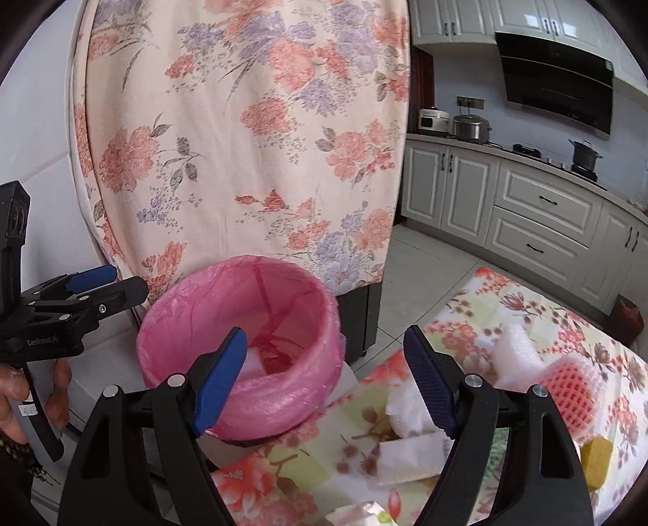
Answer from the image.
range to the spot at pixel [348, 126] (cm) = 46.1
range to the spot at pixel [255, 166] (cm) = 38.7
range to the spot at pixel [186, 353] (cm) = 32.2
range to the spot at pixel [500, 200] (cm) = 126.1
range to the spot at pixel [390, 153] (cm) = 56.1
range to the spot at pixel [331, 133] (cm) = 44.9
